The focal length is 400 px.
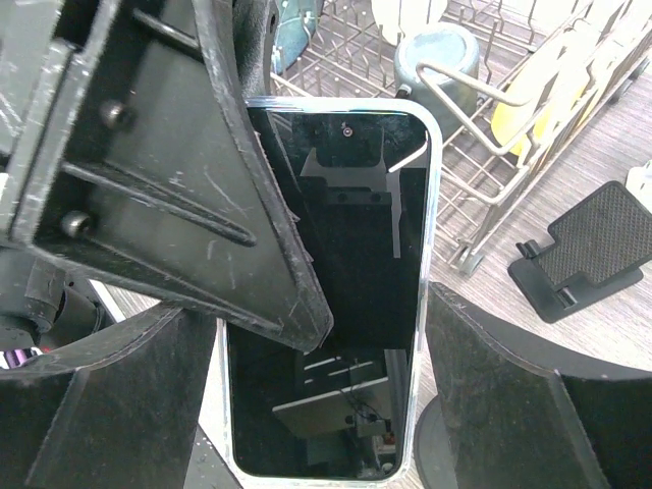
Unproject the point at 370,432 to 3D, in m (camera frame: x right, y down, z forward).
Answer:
(0.017, 0.074, 0.156)

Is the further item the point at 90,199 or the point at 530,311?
the point at 530,311

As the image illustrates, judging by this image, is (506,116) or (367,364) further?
(506,116)

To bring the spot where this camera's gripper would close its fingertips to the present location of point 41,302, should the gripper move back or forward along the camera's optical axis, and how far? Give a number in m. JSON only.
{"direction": "forward", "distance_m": 0.166}

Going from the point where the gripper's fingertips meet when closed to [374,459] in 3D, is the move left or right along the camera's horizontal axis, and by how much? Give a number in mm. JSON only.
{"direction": "right", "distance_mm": 22}

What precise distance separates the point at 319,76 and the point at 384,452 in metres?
0.532

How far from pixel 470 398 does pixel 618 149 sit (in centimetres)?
51.4

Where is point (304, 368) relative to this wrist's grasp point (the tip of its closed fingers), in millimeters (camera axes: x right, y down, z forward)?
(-6, 30, 3)

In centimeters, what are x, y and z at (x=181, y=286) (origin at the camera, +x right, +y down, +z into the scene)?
(-4.0, 1.2, 11.0)

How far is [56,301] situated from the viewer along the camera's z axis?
33.1 centimetres

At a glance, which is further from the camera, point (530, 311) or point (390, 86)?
point (390, 86)

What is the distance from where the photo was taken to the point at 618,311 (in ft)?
1.257

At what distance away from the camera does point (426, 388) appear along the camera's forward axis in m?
0.366

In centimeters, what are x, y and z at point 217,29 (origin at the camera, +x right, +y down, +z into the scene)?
(-2.5, -4.9, 9.0)

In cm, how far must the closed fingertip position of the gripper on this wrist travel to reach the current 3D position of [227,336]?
3.9

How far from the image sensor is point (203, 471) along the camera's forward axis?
1.142ft

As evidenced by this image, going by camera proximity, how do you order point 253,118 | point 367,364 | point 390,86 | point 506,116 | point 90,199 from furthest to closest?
point 390,86, point 506,116, point 367,364, point 253,118, point 90,199

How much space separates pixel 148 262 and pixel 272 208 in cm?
3.8

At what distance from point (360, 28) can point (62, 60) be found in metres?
0.613

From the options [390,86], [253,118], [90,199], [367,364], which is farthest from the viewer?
[390,86]

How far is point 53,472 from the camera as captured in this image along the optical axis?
0.206 ft

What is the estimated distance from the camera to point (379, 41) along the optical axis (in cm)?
55.9

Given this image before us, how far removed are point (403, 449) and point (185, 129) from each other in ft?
0.460

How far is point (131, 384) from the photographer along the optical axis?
0.081m

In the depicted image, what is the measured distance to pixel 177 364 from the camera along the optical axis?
0.347ft

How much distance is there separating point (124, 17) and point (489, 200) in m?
0.236

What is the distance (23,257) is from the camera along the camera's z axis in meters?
0.316
